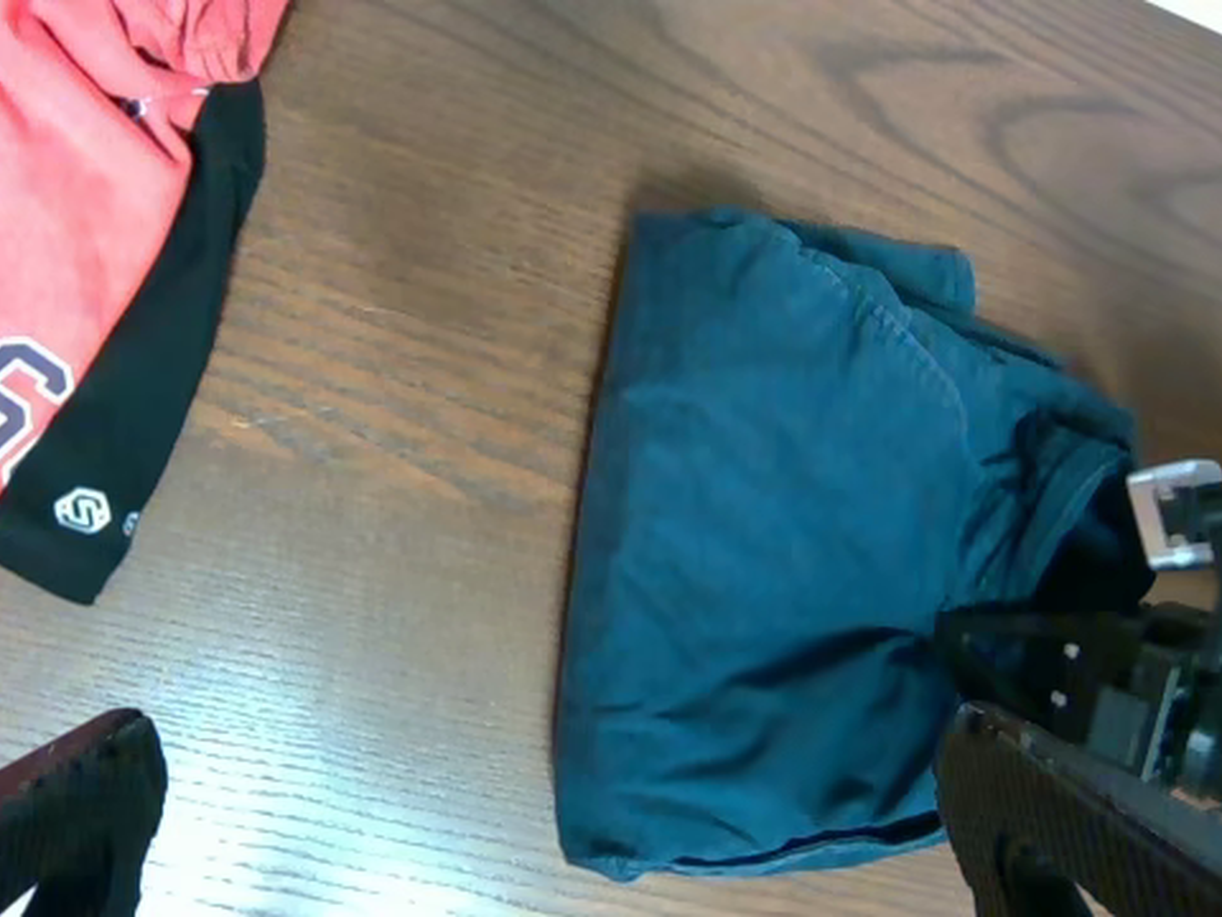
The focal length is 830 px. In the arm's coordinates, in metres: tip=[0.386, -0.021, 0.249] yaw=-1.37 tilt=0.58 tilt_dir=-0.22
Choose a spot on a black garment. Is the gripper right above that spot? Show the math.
Black garment: pixel (52, 533)
Where the gripper would land: (393, 578)
Error right in the picture: about -0.128 m
Error up in the picture: about 0.019 m
Picture right, in the arm's axes = (cos(yaw), sin(yaw)) = (cos(-1.37), sin(-1.37)) = (0.199, -0.980)
Picture up, in the arm's axes = (-sin(yaw), cos(yaw)) = (0.980, 0.199)
Move = error right * picture right + error up * picture up = -0.128 * (0.199, -0.980) + 0.019 * (0.980, 0.199) = (-0.007, 0.129) m
Target = tip + move = (0.386, -0.021) + (-0.007, 0.129) = (0.379, 0.108) m
Distance to move = sqrt((-0.007)^2 + 0.129^2) = 0.129 m
Lined up (within 0.02 m)? 0.129 >= 0.02, so no
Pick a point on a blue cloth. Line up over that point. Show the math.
Blue cloth: pixel (856, 459)
Where the gripper would land: (393, 578)
Error right in the picture: about 0.210 m
Error up in the picture: about 0.054 m
Picture right, in the arm's axes = (cos(yaw), sin(yaw)) = (cos(-1.37), sin(-1.37)) = (0.199, -0.980)
Picture up, in the arm's axes = (-sin(yaw), cos(yaw)) = (0.980, 0.199)
Move = error right * picture right + error up * picture up = 0.210 * (0.199, -0.980) + 0.054 * (0.980, 0.199) = (0.095, -0.195) m
Target = tip + move = (0.386, -0.021) + (0.095, -0.195) = (0.481, -0.216) m
Distance to move = sqrt(0.095^2 + (-0.195)^2) = 0.217 m
Lined up before the move (within 0.02 m)? 0.217 >= 0.02, so no
